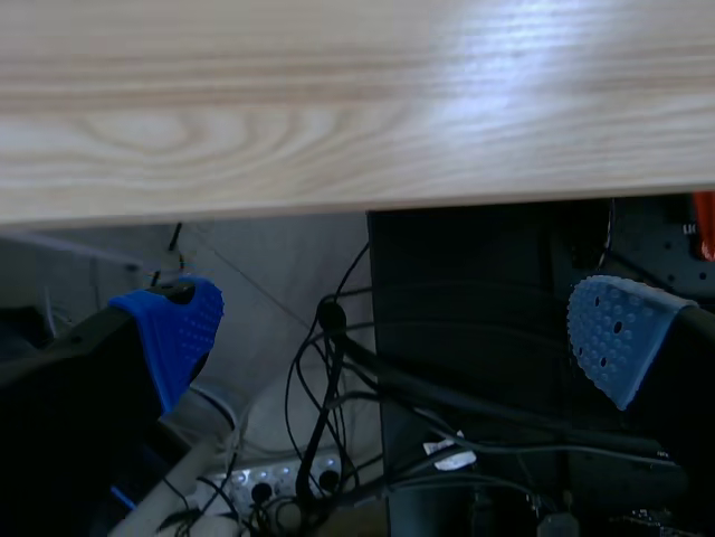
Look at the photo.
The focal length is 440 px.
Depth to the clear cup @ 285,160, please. No clear cup in view, so I can't say.
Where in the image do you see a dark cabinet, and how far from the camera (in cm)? 480,303, 39.8 cm
